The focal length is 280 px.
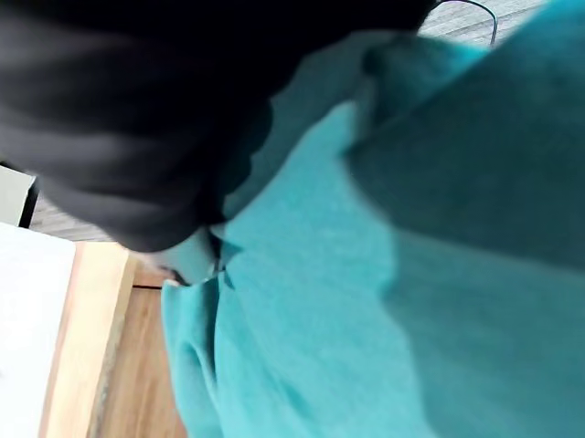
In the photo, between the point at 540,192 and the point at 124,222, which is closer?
the point at 540,192

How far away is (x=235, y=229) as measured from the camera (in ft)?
0.307

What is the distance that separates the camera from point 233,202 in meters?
0.093

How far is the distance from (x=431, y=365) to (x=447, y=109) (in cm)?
7.4

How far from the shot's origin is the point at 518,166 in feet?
0.211

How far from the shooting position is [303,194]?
0.092 m

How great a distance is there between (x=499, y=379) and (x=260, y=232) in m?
0.073

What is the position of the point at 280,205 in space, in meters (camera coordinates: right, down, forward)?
(-0.002, -0.009, 0.089)

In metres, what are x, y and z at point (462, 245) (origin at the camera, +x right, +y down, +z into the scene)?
(0.042, 0.002, 0.068)

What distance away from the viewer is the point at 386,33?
0.078 metres

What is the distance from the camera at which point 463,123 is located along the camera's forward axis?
0.071 meters

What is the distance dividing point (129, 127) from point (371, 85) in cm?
6.3

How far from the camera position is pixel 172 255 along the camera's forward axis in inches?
3.72

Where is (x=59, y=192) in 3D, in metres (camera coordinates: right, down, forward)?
(-0.062, -0.012, 0.078)

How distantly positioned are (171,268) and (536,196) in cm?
10.3

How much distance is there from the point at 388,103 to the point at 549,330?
65 millimetres

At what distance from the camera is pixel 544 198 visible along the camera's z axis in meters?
0.061

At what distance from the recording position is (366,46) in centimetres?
7.7
